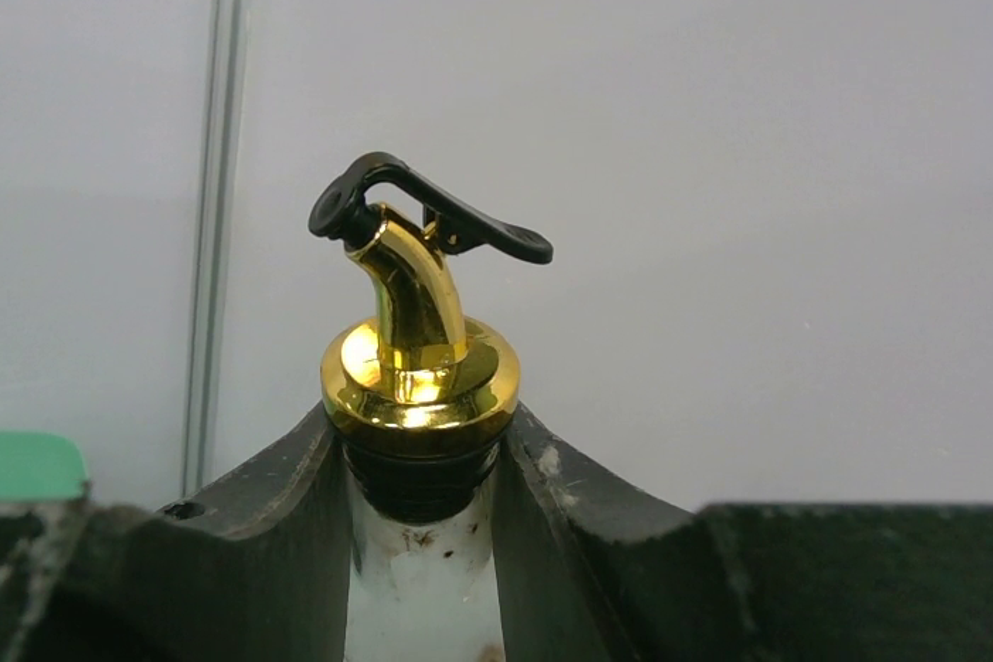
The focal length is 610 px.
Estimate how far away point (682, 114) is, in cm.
33.0
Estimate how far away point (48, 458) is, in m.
0.526
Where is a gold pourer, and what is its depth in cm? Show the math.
Location: (421, 367)
Opposite edges: (380, 455), (441, 190)
Size in pixels = sqrt((441 - 380)^2 + (455 - 190)^2) = 272 px
Real size: about 4.3 cm
Depth = focal length * real size / size in pixels = 610 * 4.3 / 272 = 9.6 cm
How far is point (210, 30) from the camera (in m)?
0.644
